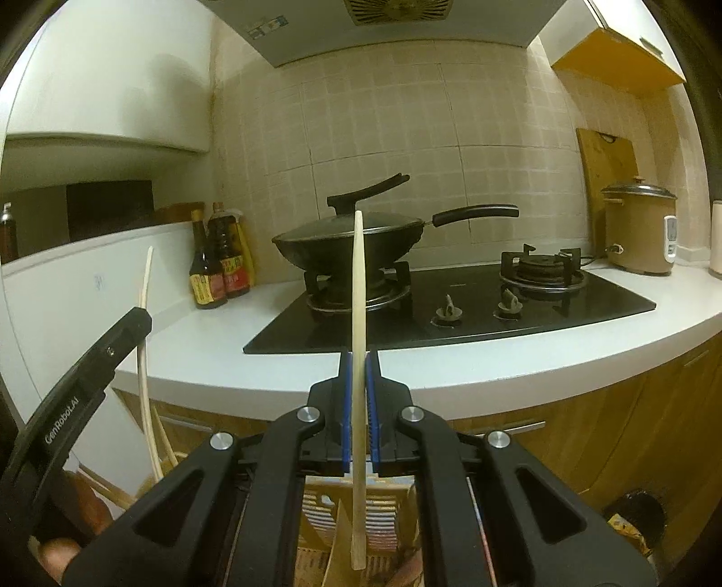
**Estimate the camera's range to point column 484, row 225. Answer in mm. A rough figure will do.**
763 mm

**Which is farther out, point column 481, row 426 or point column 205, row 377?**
Point column 205, row 377

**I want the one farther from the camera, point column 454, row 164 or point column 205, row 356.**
Point column 454, row 164

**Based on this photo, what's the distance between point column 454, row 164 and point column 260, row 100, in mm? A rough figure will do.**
671 mm

